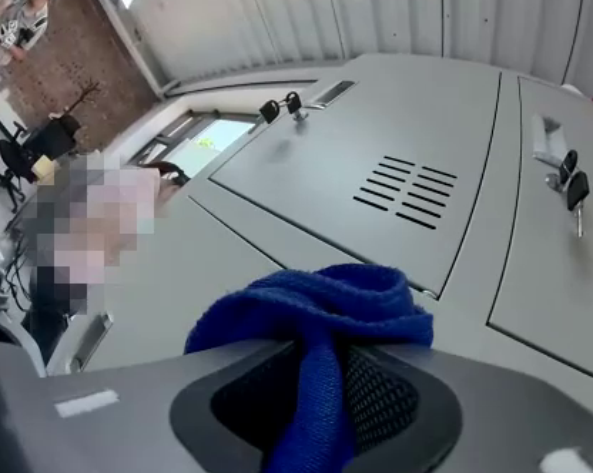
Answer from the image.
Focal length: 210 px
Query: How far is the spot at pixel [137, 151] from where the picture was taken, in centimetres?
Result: 278.8 cm
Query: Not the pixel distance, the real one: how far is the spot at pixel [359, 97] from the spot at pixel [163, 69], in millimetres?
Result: 4604 mm
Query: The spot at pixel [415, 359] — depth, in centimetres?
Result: 6.7 cm
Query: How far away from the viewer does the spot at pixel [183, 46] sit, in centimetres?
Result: 221.6 cm
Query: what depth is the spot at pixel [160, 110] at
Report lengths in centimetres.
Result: 283.7 cm
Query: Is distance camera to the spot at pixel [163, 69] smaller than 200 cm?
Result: no
